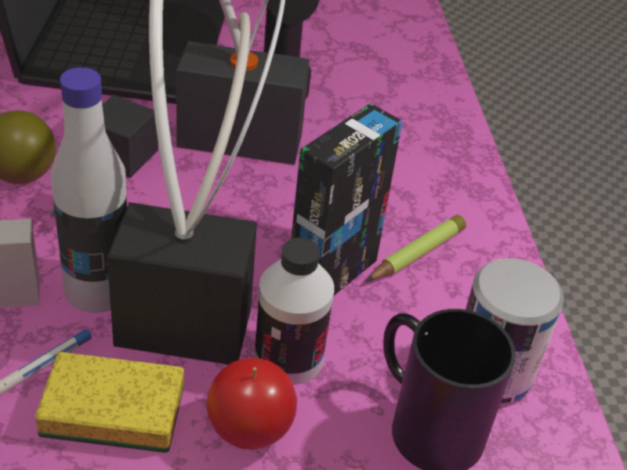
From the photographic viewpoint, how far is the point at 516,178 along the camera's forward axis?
245.5 cm

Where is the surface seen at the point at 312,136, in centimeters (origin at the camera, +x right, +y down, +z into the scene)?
(-0.1, -10.9, 112.1)

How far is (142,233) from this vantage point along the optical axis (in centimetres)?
82.2

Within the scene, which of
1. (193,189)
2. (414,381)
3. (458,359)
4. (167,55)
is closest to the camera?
(414,381)

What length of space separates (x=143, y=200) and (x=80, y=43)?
0.28 m

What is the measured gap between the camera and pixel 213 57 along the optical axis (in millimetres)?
1035

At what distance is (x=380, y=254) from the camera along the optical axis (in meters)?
0.99

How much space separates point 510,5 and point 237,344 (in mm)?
2442

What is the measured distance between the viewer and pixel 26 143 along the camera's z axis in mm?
973

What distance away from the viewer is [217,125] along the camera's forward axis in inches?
41.61

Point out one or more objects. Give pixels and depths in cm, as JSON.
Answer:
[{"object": "bottle", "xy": [86, 193], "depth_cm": 81.0}, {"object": "box", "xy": [347, 191], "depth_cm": 85.4}]

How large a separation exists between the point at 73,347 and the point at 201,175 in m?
0.26

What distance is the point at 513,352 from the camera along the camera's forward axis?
76.5 centimetres

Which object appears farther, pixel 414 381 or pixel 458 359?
pixel 458 359

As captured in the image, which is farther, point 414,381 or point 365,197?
point 365,197

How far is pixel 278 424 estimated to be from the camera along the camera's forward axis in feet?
2.56

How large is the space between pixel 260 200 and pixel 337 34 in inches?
13.25

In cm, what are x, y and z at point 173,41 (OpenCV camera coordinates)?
(-16.7, -23.1, 121.2)
